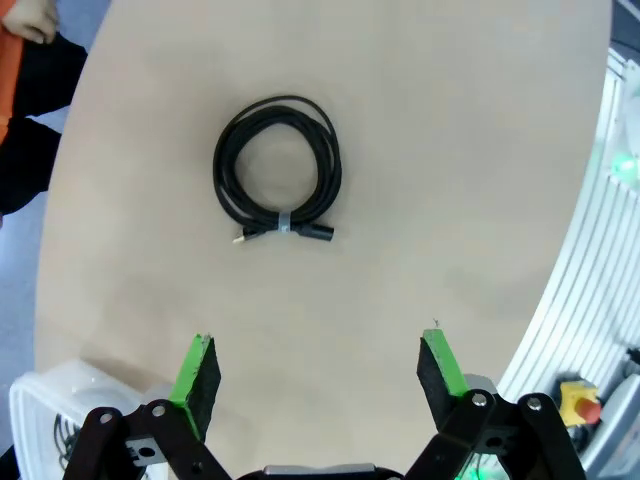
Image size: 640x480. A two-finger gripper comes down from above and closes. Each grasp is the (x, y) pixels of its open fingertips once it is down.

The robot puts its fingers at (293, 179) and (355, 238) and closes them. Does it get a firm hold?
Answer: Yes

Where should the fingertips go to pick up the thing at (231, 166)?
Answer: [[305, 166], [351, 164]]

